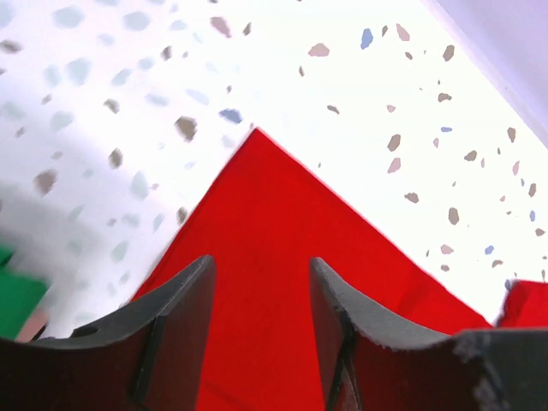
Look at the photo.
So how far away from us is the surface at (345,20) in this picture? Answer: 12.1 inches
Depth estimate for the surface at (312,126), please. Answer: 12.0 inches
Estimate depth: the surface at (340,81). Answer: 12.2 inches
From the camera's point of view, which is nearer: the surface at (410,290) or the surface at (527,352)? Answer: The surface at (527,352)
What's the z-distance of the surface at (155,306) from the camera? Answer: 3.5 inches
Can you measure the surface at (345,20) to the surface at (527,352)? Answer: 13.3 inches
